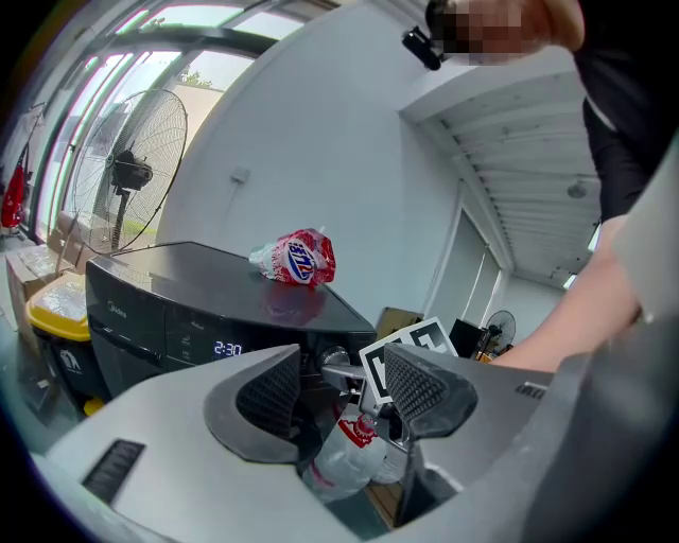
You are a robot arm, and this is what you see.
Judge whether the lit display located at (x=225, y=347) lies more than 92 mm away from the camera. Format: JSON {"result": true}
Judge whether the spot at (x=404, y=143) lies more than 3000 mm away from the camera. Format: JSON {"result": false}
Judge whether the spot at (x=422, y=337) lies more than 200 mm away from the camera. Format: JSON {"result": false}
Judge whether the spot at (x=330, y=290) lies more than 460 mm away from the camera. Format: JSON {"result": true}
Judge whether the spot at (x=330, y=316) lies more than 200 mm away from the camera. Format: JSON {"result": true}
